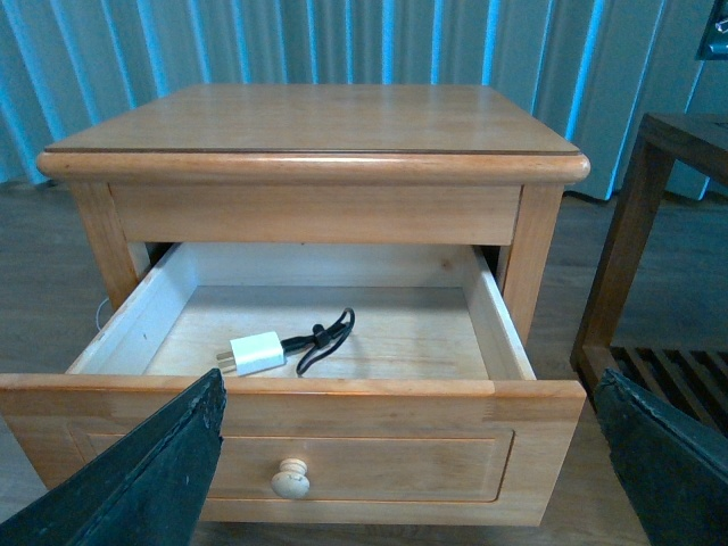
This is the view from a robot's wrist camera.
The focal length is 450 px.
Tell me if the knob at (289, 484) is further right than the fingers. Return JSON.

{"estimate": false}

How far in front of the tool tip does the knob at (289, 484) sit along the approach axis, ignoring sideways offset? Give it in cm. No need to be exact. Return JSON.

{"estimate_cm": 11}

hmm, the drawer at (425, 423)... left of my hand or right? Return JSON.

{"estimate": "right"}

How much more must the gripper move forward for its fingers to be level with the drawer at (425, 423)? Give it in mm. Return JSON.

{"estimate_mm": 124}

